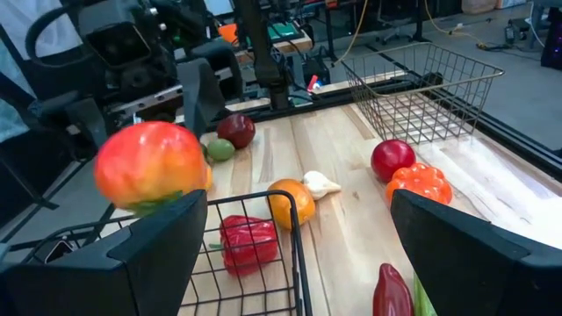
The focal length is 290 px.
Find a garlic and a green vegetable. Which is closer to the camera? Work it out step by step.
Garlic: at (320, 187), depth ≈ 44.5 cm
Green vegetable: at (219, 147), depth ≈ 60.9 cm
Depths: 44.5 < 60.9
Answer: garlic
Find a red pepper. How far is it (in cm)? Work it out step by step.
Position in the image: (391, 302)
Endpoints: (375, 289), (408, 289)
Size in the image = 408 - 375 = 33 px
True size ≈ 3.1 cm
Depth = focal length · true size / size in the image = 290 · 3.1 / 33 = 27.2 cm
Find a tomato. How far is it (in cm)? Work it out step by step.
Position in the image: (151, 166)
Endpoints: (97, 185), (199, 144)
Size in the image = √((199 - 97)² + (185 - 144)²) = 110 px
True size ≈ 7.2 cm
Depth = focal length · true size / size in the image = 290 · 7.2 / 110 = 19.0 cm
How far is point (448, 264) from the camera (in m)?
0.08
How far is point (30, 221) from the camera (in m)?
2.11
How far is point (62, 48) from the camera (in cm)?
281.2
